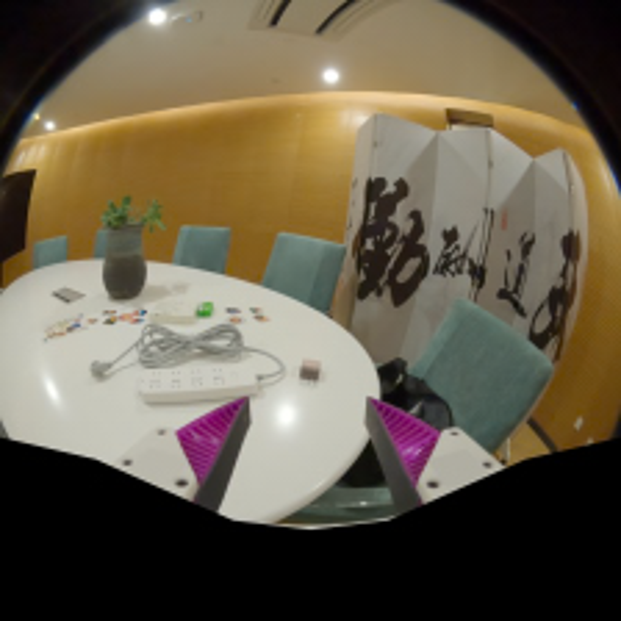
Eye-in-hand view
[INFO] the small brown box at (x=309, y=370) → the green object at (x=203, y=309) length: 41.8 centimetres
